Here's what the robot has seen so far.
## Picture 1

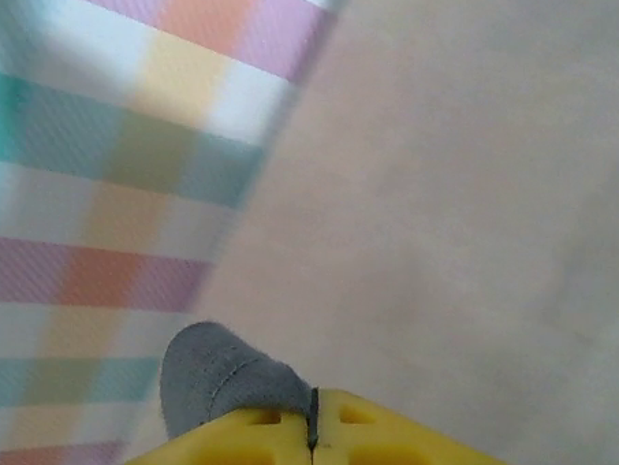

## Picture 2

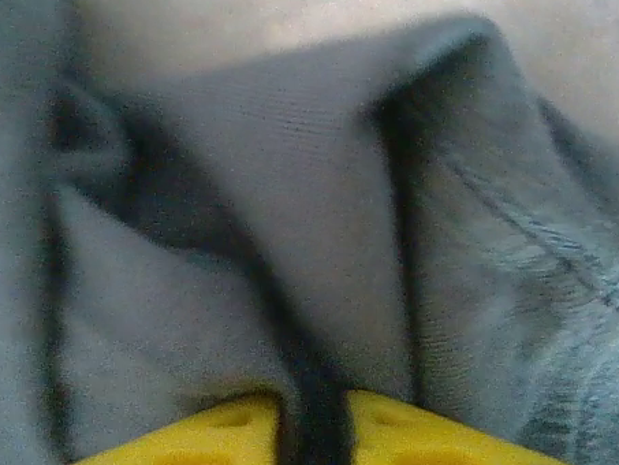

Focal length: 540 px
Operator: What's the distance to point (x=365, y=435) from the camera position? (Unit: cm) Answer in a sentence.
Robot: From the viewpoint of this photo, point (x=365, y=435) is 7 cm away.
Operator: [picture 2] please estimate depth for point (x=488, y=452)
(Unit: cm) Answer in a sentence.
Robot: The z-distance from the camera to point (x=488, y=452) is 7 cm.
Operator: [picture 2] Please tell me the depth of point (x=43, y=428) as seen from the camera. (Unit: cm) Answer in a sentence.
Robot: The distance from the camera to point (x=43, y=428) is 9 cm.
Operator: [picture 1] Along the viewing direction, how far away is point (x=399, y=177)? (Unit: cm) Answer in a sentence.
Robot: The depth of point (x=399, y=177) is 47 cm.
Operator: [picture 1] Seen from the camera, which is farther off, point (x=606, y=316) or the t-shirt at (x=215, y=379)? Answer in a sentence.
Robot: Of point (x=606, y=316) and the t-shirt at (x=215, y=379), the more distant from the viewpoint is point (x=606, y=316).
